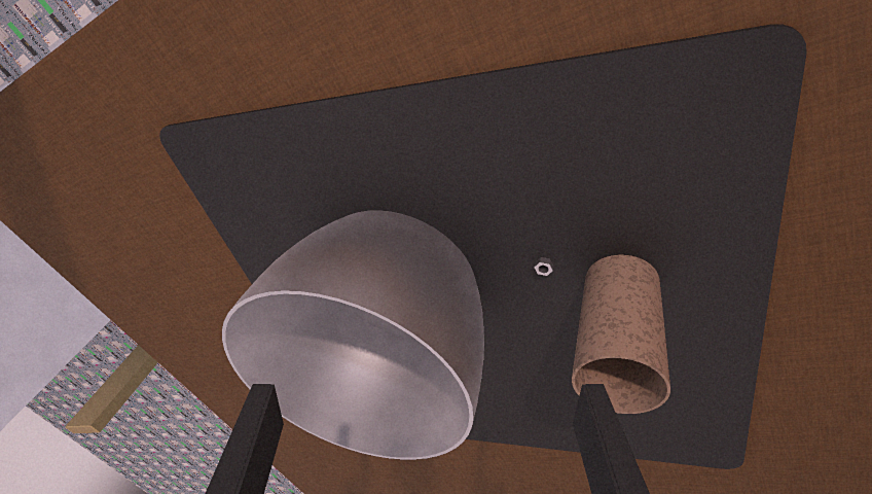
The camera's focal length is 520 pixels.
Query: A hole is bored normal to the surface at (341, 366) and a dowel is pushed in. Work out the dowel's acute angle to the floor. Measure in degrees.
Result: roughly 12°
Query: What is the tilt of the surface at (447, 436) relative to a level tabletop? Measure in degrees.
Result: roughly 89°
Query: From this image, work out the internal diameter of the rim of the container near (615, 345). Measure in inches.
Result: roughly 1.7 inches
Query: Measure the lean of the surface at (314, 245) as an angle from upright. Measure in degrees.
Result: roughly 9°
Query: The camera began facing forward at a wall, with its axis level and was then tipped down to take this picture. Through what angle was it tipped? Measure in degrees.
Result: roughly 46°
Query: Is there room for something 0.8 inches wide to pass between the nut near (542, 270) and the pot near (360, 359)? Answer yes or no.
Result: yes
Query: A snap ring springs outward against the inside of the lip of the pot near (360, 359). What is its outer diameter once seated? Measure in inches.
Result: roughly 5.7 inches
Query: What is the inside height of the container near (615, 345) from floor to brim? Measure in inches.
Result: roughly 2.6 inches
